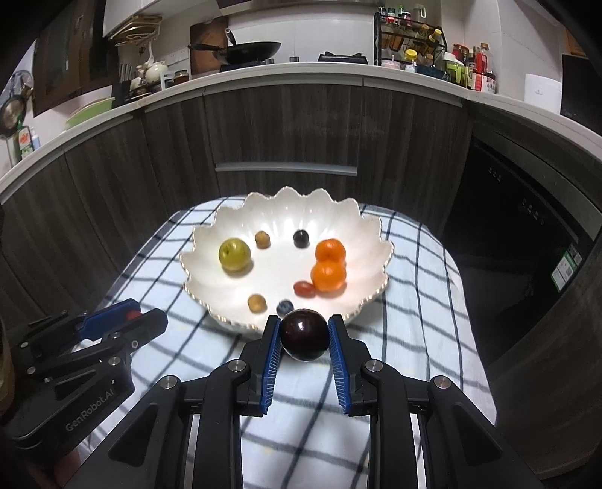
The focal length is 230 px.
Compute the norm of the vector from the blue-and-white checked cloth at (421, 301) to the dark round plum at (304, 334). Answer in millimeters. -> approx. 253 mm
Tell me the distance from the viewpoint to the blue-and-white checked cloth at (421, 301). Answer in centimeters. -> approx. 29.7 cm
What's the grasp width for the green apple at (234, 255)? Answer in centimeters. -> approx. 4.7 cm
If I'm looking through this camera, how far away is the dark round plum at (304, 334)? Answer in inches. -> approx. 4.2 in
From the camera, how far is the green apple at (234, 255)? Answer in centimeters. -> approx. 31.9 cm
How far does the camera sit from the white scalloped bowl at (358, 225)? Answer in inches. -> approx. 14.0 in
